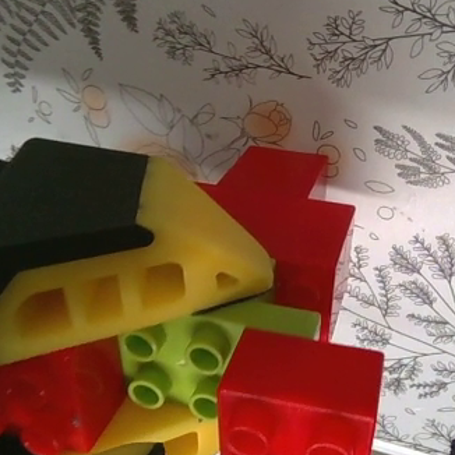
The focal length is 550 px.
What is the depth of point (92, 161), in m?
0.128
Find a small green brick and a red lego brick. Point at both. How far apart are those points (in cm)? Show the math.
Small green brick: at (176, 359), depth ≈ 13.2 cm
Red lego brick: at (296, 397), depth ≈ 10.6 cm
Offset across the image ≈ 2.9 cm
Depth offset = 13.2 - 10.6 = 2.6 cm
Total distance = √(offset across the image² + depth offset²) = √(2.9² + 2.6²) = 3.9 cm
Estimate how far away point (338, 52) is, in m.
0.188
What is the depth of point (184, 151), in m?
0.222
